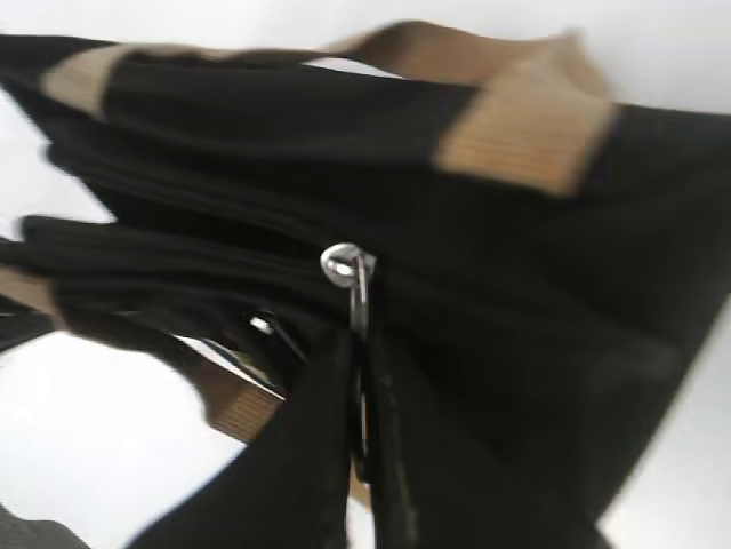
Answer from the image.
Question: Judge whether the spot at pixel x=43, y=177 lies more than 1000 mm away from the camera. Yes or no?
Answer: No.

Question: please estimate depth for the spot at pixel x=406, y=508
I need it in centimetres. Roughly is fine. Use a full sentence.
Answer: The spot at pixel x=406, y=508 lies at roughly 6 cm from the camera.

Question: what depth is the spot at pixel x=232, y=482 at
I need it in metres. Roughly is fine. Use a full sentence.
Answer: The depth of the spot at pixel x=232, y=482 is 0.07 m.

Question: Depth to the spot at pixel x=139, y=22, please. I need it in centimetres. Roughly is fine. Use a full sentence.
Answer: In camera coordinates, the spot at pixel x=139, y=22 has a depth of 40 cm.

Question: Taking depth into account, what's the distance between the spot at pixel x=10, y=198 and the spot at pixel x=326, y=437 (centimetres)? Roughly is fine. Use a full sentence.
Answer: As the crow flies, the spot at pixel x=10, y=198 to the spot at pixel x=326, y=437 is 47 cm.

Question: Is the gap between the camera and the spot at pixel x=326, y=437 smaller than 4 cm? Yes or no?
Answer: No.

